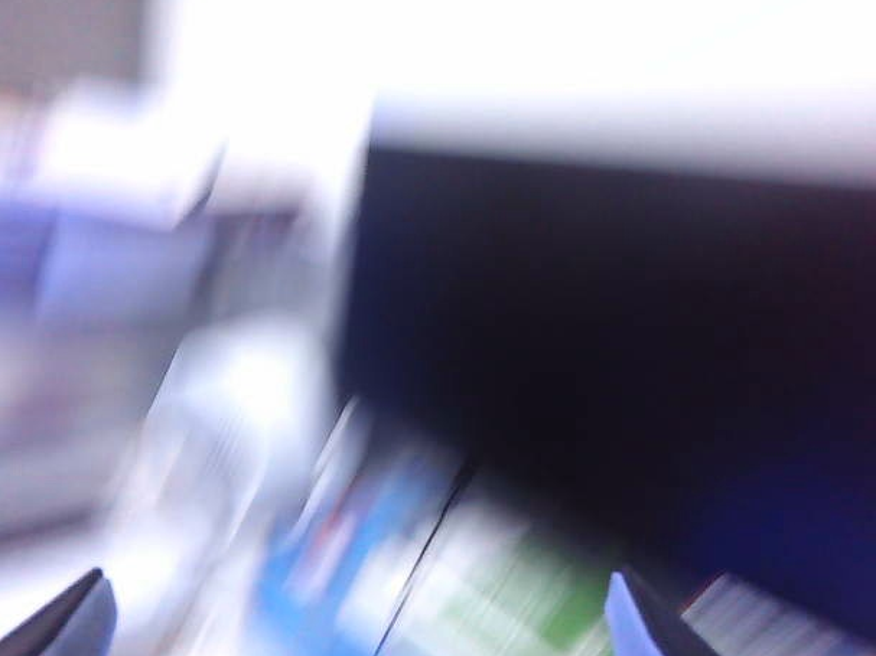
[request] The black monitor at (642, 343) closer than 30 centimeters to the fingertips? (yes/no)
[reply] No.
